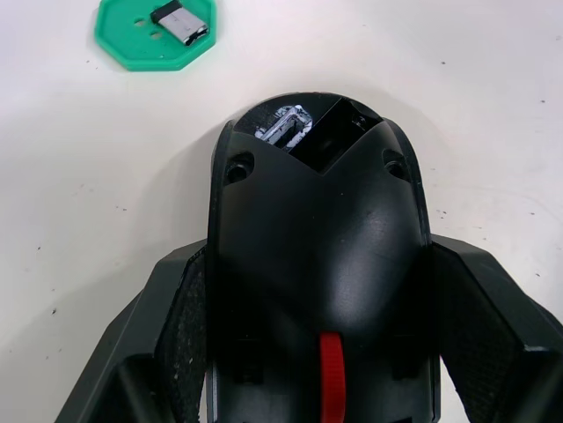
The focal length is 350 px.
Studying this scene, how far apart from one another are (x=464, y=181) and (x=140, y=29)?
13.5 centimetres

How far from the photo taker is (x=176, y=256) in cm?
7.9

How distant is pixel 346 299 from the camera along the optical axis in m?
0.077

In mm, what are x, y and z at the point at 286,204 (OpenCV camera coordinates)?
(1, -2, 86)

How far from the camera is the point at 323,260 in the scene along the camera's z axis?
0.263 feet

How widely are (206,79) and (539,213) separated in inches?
5.04

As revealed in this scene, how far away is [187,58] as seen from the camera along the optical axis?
131mm

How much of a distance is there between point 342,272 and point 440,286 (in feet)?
0.080

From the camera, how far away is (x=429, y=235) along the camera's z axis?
8.9 centimetres

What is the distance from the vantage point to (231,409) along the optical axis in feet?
0.250

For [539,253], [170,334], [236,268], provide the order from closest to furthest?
[170,334]
[236,268]
[539,253]

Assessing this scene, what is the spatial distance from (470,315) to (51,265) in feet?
0.368

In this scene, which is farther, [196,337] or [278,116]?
[278,116]

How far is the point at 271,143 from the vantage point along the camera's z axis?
96 millimetres

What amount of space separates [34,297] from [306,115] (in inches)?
3.76

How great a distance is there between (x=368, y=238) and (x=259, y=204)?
2.8 cm

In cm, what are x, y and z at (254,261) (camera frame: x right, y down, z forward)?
(-0.6, 1.2, 8.0)

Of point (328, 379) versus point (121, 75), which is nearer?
point (328, 379)

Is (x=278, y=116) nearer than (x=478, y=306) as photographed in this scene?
No

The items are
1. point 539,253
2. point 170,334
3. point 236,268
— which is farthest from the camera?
point 539,253

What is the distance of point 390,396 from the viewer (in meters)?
0.076

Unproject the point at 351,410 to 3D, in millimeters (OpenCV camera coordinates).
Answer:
(15, 43, 73)

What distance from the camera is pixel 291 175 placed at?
0.090 metres
